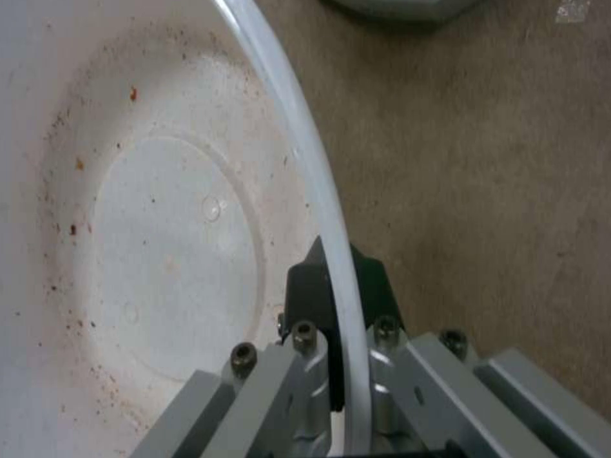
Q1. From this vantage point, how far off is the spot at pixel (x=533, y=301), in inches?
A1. 22.9 inches.

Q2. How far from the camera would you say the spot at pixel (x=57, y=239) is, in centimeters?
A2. 18.0 centimeters.

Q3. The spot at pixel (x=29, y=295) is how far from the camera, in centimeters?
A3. 17.6 centimeters.

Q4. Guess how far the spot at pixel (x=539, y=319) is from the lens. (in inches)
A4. 22.8 inches.

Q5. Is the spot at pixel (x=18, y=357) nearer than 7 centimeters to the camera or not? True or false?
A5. False.

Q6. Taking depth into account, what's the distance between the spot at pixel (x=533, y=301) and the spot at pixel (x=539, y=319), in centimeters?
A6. 2.7 centimeters.

